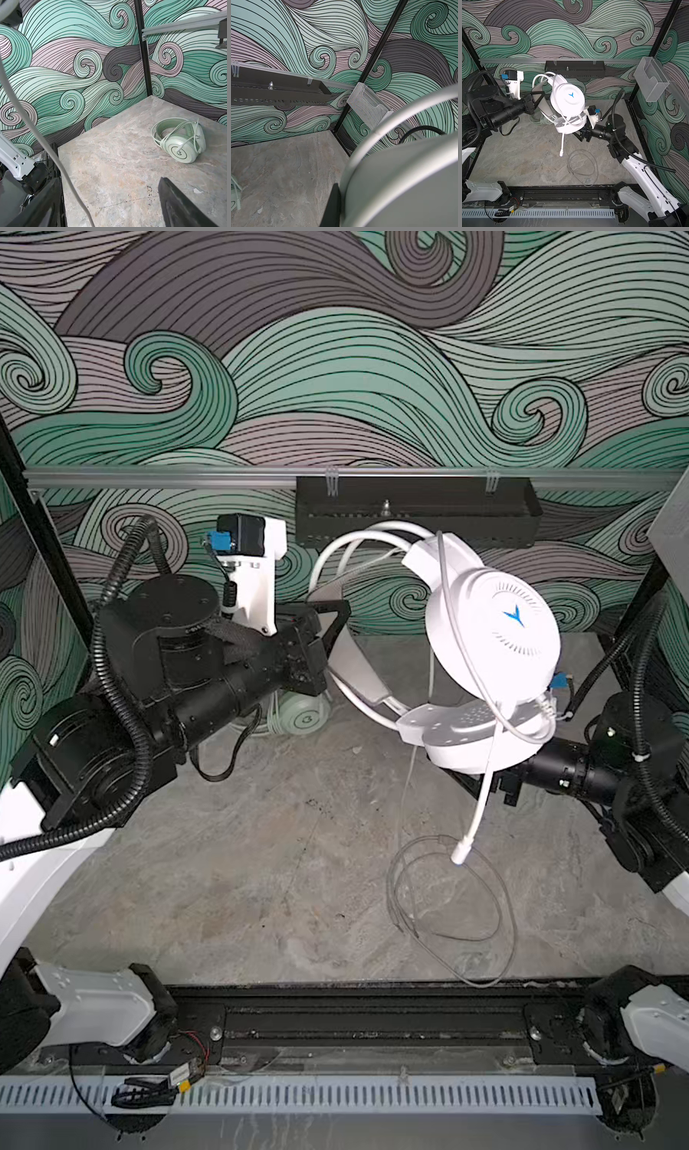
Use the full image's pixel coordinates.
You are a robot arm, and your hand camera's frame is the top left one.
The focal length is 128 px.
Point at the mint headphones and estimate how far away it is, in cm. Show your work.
Pixel: (182, 141)
Endpoints: (165, 151), (195, 122)
Size in pixels = √((195 − 165)² + (151 − 122)²) = 42 px
Real size ≈ 15.1 cm
Distance = focal length × real size / size in pixels = 128 × 15.1 / 42 = 46.0 cm
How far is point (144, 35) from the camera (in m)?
0.757
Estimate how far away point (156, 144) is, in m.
0.569
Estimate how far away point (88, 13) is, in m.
0.641
